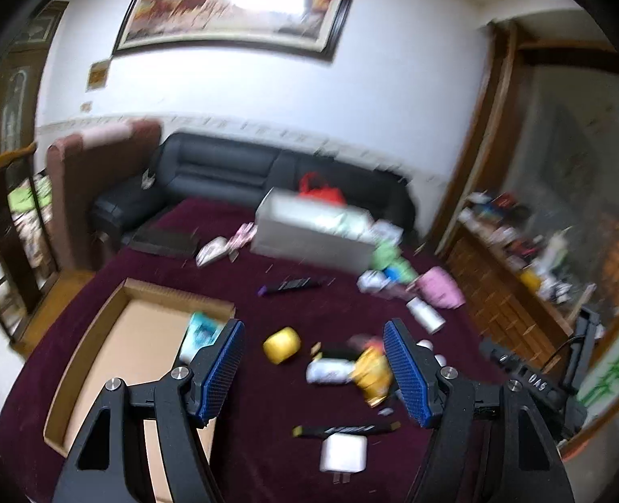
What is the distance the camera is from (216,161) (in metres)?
1.369

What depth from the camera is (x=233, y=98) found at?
1388 millimetres

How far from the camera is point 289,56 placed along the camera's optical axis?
1251 millimetres

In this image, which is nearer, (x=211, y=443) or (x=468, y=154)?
(x=211, y=443)

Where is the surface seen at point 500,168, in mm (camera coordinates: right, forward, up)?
(1156, 1102, 518)

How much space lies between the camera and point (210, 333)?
0.298 m

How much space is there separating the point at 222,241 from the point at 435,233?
5.132 feet

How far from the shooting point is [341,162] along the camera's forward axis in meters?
1.525

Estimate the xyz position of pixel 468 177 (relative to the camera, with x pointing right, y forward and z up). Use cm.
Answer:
(108.6, 137.9, 51.8)

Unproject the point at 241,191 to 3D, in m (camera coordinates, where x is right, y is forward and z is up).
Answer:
(-0.404, 1.401, 0.357)

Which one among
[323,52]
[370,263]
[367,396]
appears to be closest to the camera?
[367,396]

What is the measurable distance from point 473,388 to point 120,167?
163.3 centimetres

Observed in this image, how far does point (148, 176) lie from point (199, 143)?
0.403m

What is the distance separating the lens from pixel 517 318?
2.393ft

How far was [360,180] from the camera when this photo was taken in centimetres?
150.2

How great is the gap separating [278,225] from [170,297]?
268 mm

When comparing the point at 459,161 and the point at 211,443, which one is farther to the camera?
the point at 459,161

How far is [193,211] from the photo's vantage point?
2.071ft

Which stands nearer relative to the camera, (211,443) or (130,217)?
(211,443)

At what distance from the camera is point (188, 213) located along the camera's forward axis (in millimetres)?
619

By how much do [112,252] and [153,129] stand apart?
853mm

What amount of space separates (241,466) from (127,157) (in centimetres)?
158.3

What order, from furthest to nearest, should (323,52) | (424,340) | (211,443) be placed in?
(323,52) > (424,340) > (211,443)
